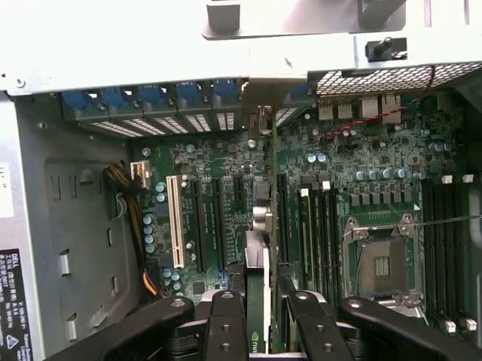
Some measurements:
Question: Please state how far the gpu at 257,259 has to travel left/right, up/down and forward/back, in directions relative to the camera, to get to the processor socket at 380,264. Round it.
Answer: Right: 13 centimeters / down: 4 centimeters / forward: 15 centimeters

Question: Where the processor socket is the reference, is the blue slot retainers right or left of it in the photo?
Answer: Left

Question: Along the horizontal axis of the image, is the blue slot retainers left or right of the motherboard at 361,161?
Answer: Left

Question: Does the motherboard at 361,161 lie farther from the camera than the blue slot retainers, or closer to it?
Answer: Farther

Question: Can you tell me if the processor socket is too wide for a gripper that opens to 4 centimeters? (yes/no)
Answer: Yes

Question: On screen, is the processor socket positioned down or up compared with the motherboard at 361,161?
Answer: Down

